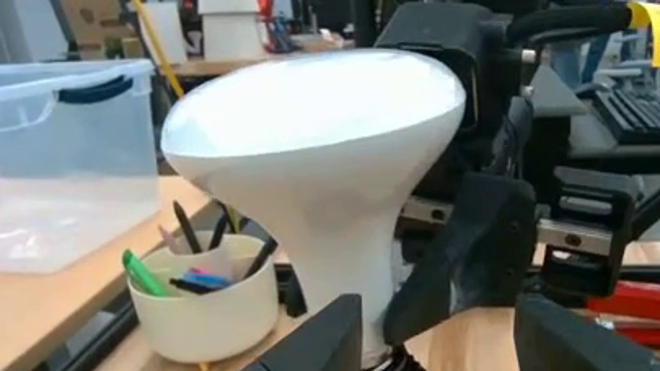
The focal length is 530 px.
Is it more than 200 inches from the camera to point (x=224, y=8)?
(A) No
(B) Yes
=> A
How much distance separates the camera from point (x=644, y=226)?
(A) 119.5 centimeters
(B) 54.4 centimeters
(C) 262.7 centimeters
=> B
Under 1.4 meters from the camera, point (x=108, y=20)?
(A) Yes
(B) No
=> B
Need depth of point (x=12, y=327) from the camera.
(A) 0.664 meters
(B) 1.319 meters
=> A
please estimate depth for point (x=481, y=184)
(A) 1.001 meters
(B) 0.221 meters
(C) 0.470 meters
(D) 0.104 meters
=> B
